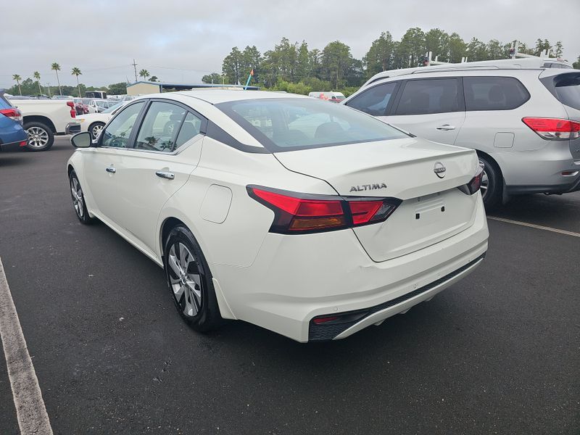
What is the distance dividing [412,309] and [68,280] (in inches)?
110

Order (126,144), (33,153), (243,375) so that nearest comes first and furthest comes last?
(243,375) → (126,144) → (33,153)

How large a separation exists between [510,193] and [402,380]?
11.8 feet

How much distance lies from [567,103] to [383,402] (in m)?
4.26

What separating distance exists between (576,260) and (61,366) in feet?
13.9

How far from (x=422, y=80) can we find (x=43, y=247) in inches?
204

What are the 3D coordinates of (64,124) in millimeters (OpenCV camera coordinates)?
(-6841, -2822, 12695)

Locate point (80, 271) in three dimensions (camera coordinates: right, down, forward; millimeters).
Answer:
(-1872, 482, 3738)

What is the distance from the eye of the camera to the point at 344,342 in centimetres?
265

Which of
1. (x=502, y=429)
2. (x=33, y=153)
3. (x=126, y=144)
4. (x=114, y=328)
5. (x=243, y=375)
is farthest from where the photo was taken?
(x=33, y=153)

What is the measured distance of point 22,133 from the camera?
943 cm

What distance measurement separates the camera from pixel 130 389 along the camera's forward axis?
223cm

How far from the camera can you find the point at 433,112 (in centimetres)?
567

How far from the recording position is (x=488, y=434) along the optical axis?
192 cm

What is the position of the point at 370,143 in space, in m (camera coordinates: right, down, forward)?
(0.49, -0.45, 2.57)

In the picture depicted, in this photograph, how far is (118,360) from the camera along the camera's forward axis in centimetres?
247

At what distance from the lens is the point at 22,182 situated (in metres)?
7.79

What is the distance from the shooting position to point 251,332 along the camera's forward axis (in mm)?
2762

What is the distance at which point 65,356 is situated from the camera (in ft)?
8.21

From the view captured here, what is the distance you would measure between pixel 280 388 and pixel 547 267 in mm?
2804

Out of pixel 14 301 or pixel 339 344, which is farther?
pixel 14 301

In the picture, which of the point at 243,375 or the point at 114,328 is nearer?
the point at 243,375

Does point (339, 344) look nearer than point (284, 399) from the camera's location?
No
